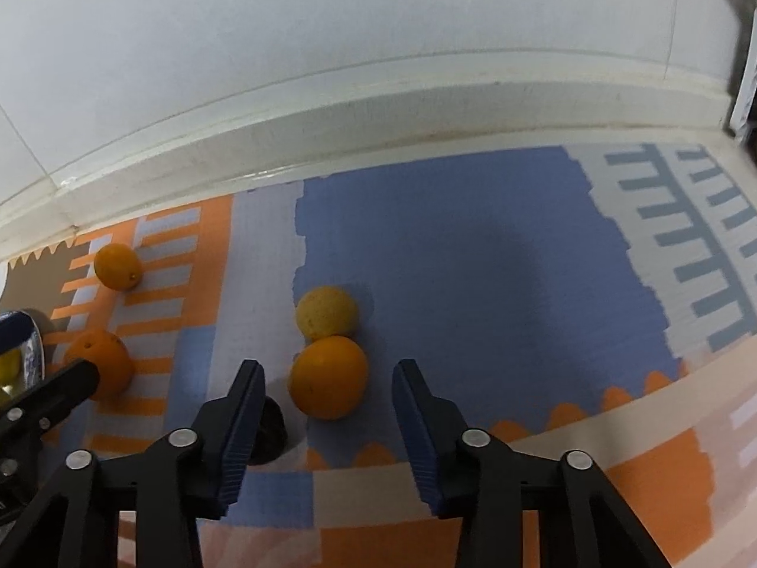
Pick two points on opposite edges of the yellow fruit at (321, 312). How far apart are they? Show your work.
Physical span ≈ 2.9 cm
Opposite edges: (294, 316), (358, 308)
Span in pixels = √((358 - 294)² + (316 - 308)²) = 64 px
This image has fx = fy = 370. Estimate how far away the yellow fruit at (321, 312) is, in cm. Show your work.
Depth = focal length × physical span / span in pixels = 370 × 2.9 / 64 = 16.8 cm
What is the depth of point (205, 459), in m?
0.073
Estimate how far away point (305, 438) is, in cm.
14.4
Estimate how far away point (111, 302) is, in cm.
22.0
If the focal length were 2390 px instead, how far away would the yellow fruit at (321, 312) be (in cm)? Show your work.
Depth = focal length × physical span / span in pixels = 2390 × 2.9 / 64 = 108.3 cm
